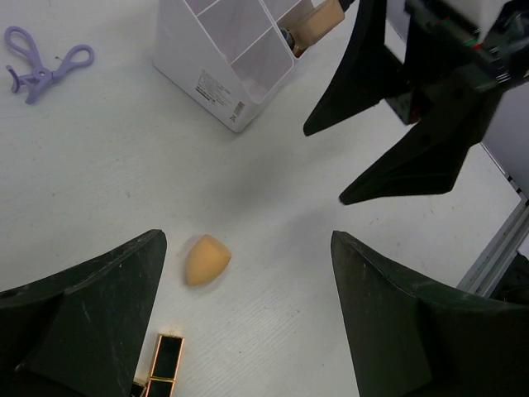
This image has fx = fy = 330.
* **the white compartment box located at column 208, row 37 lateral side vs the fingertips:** left
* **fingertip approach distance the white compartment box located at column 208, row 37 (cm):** 25.1
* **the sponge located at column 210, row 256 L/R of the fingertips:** left
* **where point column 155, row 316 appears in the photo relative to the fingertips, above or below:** below
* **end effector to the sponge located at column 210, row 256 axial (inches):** 3.2
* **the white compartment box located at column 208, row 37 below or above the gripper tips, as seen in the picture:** above
